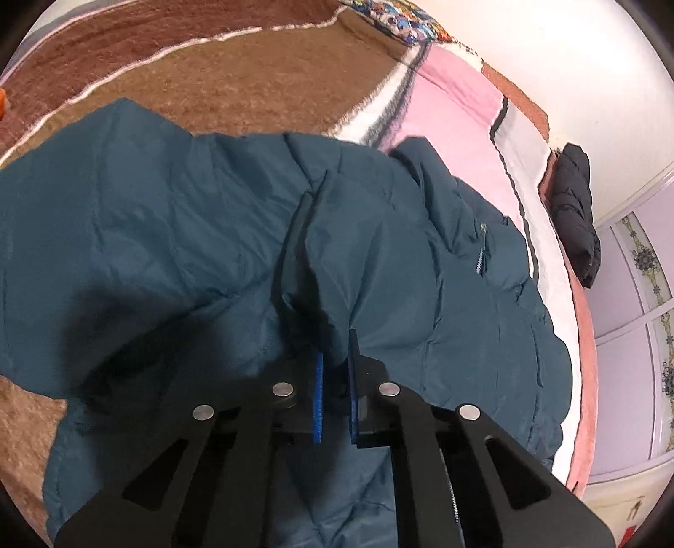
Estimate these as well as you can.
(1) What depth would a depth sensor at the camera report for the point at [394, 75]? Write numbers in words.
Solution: fifty centimetres
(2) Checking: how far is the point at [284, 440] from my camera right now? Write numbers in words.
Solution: six centimetres
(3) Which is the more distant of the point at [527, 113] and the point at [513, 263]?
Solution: the point at [527, 113]
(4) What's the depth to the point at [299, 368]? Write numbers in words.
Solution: nine centimetres
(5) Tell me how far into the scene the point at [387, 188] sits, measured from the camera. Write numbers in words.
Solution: twenty-one centimetres
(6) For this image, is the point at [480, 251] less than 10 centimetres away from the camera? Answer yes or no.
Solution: no
